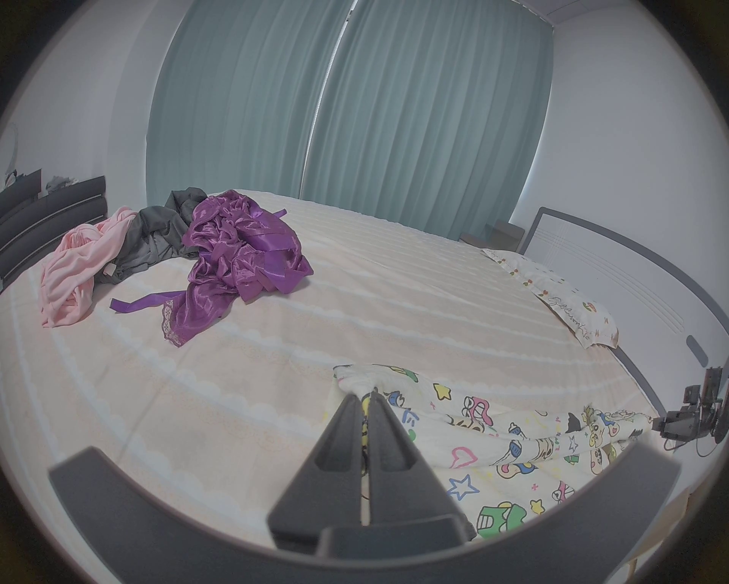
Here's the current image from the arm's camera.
dist the surface at (332, 261) to the surface at (335, 177)?
[a] 46.6 cm
[b] 108.5 cm
[c] 71.1 cm
Answer: [b] 108.5 cm
What's the distance from my viewpoint to the surface at (296, 195)?
[a] 126.5 cm
[b] 275.0 cm
[c] 186.5 cm
[d] 405.4 cm
Answer: [a] 126.5 cm
is the surface at (335, 177) closer than 270 cm to the camera
[a] No
[b] Yes
Answer: [b] Yes
Is it the surface at (386, 183) or the surface at (387, 332) that's farther from the camera?
[a] the surface at (387, 332)
[b] the surface at (386, 183)
Answer: [b] the surface at (386, 183)
Give the 3D distance separating the surface at (492, 348) and the surface at (296, 195).
[a] 239.5 cm
[b] 142.0 cm
[c] 49.9 cm
[d] 84.2 cm
Answer: [b] 142.0 cm
Okay, how far behind the surface at (492, 348) does the surface at (332, 261) sit?
[a] 13.1 cm
[b] 24.2 cm
[c] 3.8 cm
[d] 7.1 cm
Answer: [a] 13.1 cm
